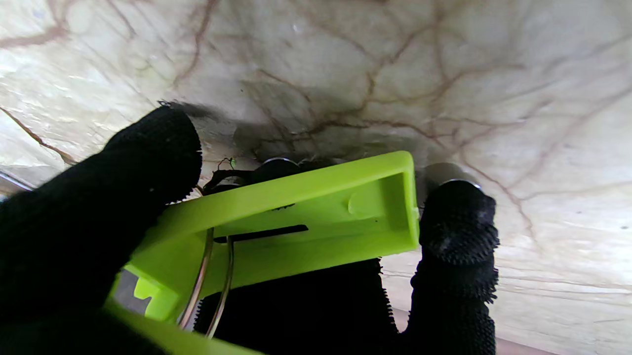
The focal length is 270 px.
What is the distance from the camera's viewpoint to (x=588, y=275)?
9.8 cm

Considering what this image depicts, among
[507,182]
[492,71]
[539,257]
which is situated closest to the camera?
[492,71]

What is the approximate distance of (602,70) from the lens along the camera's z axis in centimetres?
3.8

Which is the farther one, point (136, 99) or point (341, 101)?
point (136, 99)

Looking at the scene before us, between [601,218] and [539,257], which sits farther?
[539,257]

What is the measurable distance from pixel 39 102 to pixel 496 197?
162 millimetres

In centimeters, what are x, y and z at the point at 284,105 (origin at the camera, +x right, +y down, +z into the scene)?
(-0.6, -2.0, 6.5)

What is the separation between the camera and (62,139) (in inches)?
5.20

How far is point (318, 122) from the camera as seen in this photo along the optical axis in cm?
6.6

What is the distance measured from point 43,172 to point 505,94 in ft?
0.918

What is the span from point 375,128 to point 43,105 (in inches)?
5.03

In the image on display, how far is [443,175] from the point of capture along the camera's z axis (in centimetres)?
7.3

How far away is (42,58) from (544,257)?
17.4cm

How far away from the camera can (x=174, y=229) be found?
0.067 m

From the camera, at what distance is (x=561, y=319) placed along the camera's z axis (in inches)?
6.39

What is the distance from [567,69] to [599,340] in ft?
0.841

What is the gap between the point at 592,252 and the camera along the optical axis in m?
0.083

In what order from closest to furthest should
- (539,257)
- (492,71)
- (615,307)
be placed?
(492,71), (539,257), (615,307)

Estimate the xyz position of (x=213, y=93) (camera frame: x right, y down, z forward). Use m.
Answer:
(-0.024, -0.024, 0.068)

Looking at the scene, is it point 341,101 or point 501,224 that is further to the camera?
point 501,224

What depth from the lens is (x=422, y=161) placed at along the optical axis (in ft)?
0.227

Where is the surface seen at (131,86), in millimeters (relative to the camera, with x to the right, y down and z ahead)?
(-50, -28, 75)

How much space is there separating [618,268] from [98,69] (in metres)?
0.172
